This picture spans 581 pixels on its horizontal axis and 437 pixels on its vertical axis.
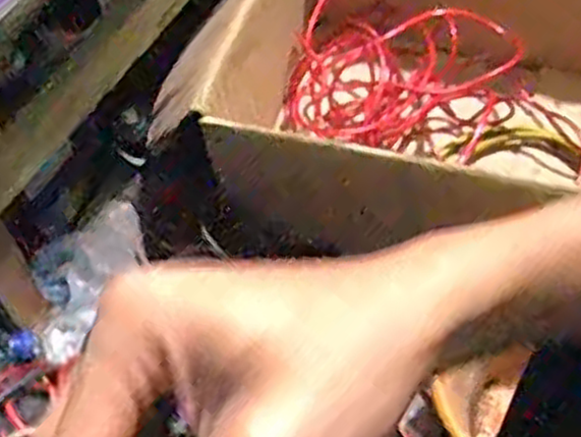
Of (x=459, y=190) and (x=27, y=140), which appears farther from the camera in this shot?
(x=27, y=140)

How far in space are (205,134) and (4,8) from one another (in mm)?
241

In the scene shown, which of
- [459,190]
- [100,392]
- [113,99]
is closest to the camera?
[100,392]

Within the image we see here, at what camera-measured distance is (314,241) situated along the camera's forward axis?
778mm

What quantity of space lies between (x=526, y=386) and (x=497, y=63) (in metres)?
0.566

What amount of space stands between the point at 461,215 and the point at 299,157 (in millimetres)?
156

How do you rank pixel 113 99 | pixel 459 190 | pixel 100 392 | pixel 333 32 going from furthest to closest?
1. pixel 333 32
2. pixel 113 99
3. pixel 459 190
4. pixel 100 392

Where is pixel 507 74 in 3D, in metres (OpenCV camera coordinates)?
(0.259, -0.172, 0.954)

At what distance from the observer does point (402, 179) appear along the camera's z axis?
719 millimetres

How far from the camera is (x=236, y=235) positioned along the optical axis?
80.7cm

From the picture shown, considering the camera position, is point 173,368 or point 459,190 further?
point 459,190

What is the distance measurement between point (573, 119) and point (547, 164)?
0.072m

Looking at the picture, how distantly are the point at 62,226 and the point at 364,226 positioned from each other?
0.329 meters

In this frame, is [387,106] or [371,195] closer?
[371,195]

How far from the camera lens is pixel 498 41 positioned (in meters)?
0.956

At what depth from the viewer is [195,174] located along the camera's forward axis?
80.5cm

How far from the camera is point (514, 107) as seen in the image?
941 millimetres

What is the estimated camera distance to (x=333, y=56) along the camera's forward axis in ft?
3.298

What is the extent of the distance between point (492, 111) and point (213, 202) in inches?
14.45

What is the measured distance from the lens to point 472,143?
0.957m

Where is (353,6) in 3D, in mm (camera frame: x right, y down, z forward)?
(76, -257, 958)

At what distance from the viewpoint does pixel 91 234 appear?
86.8 centimetres

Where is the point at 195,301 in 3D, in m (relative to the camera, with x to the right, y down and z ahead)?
(-0.025, 0.022, 0.206)
